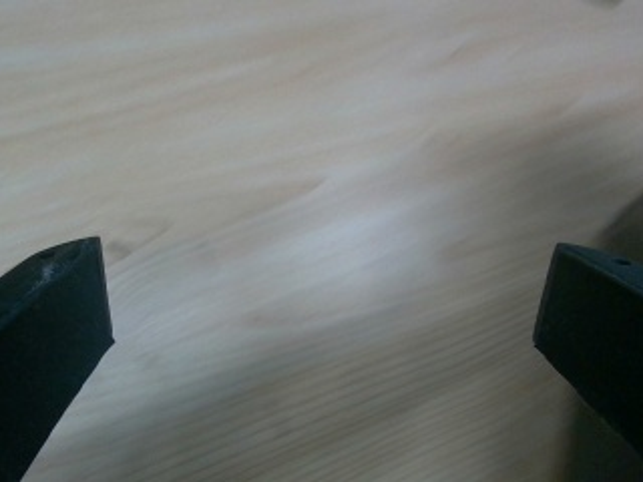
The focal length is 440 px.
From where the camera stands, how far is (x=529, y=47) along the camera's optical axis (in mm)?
313

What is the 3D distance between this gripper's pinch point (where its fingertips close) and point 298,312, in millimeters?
63

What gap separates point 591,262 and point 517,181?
184 millimetres

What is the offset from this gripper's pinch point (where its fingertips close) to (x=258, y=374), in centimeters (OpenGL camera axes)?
(-2.2, -4.1, -4.3)

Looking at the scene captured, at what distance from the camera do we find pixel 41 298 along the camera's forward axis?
0.215 ft

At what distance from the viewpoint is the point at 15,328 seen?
0.194 feet

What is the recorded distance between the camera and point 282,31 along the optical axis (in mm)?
258

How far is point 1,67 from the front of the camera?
19.5 cm

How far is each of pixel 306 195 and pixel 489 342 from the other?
10.0 cm

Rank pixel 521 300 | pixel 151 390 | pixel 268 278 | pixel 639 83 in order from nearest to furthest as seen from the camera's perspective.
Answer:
pixel 151 390, pixel 268 278, pixel 521 300, pixel 639 83

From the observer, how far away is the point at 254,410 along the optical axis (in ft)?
0.49

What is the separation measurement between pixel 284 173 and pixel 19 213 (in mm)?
113

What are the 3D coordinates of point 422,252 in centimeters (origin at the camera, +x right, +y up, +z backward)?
(4.5, -0.5, -20.3)

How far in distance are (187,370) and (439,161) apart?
6.41 inches

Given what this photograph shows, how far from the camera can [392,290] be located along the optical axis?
189mm

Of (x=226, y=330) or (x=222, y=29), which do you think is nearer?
(x=226, y=330)

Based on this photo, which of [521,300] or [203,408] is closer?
[203,408]

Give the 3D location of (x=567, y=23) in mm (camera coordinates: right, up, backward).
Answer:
(183, 163, -342)

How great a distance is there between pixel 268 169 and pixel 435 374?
114 mm

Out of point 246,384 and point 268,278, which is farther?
point 268,278

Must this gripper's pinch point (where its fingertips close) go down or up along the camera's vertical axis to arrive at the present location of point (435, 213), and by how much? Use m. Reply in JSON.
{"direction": "up", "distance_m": 0.021}

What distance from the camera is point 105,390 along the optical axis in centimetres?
14.1

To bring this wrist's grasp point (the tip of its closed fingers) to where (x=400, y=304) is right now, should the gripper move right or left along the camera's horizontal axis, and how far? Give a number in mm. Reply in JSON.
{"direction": "right", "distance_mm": 34}

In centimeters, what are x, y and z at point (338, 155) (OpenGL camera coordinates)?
(0.8, 4.3, -22.0)

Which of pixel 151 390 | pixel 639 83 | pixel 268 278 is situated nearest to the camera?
pixel 151 390

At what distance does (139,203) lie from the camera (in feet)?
0.58

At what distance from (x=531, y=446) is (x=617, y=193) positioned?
0.16m
